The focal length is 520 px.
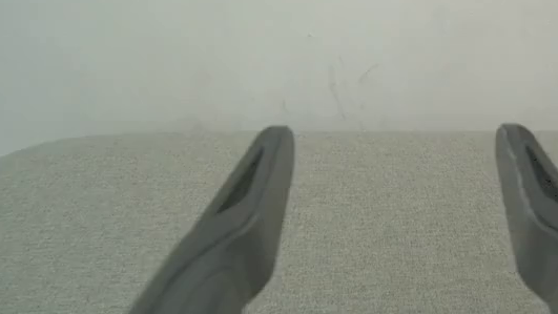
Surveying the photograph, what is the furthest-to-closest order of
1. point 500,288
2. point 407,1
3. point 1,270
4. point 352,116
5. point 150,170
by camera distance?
point 352,116
point 407,1
point 150,170
point 1,270
point 500,288

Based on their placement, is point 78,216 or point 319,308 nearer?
point 319,308

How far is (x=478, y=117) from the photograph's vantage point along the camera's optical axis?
0.58 meters

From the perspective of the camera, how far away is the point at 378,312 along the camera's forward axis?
272 millimetres

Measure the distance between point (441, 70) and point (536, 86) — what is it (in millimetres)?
115

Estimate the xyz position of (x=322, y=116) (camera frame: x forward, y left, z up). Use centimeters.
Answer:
(60.4, -4.7, 4.6)

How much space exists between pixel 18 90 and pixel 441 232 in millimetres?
507

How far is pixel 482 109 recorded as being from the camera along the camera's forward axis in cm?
57.1

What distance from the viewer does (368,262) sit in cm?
30.2

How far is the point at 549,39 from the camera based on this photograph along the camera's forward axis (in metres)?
0.51

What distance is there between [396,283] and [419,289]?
13 millimetres

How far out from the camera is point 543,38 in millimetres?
510

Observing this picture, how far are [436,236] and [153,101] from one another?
0.40 meters

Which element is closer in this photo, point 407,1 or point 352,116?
point 407,1

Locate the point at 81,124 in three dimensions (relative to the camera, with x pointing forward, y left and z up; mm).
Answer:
(649, 216, 40)

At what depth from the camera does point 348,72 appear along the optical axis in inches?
22.37

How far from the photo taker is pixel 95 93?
2.044ft

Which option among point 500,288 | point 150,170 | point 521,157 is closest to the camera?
point 521,157

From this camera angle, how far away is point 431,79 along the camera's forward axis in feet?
1.83

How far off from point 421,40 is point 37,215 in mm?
368

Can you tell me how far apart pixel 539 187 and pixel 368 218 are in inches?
9.97

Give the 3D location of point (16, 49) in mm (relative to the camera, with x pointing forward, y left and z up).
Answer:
(602, 269, 115)

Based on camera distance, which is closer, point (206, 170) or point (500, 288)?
point (500, 288)
